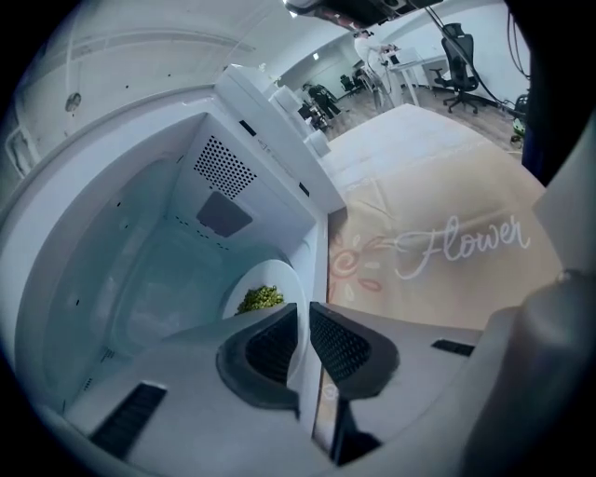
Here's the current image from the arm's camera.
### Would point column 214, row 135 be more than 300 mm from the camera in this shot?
No

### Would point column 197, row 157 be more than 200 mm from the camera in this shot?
No

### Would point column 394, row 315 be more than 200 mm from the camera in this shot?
No

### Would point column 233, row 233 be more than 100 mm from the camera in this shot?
Yes

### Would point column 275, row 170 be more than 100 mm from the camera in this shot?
Yes

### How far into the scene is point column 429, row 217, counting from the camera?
135 mm

